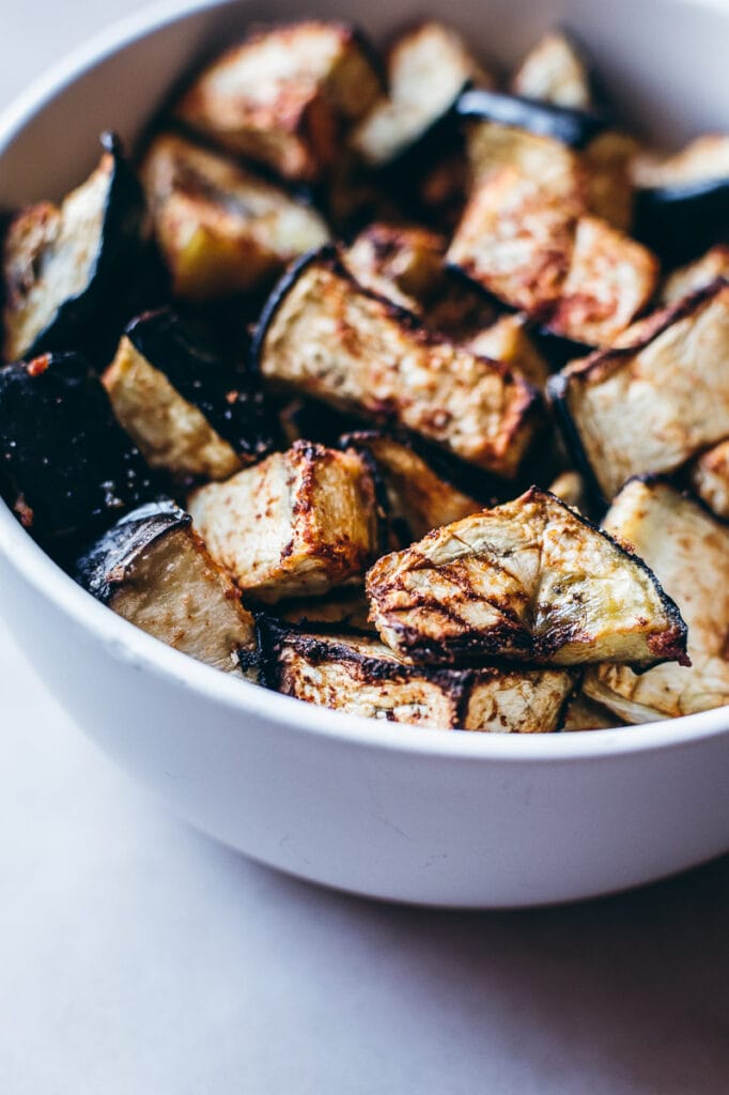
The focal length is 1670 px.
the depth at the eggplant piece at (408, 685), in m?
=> The eggplant piece at (408, 685) is at a depth of 0.212 metres.
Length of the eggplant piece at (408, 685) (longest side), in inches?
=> The real-world length of the eggplant piece at (408, 685) comes to approximately 1.5 inches.
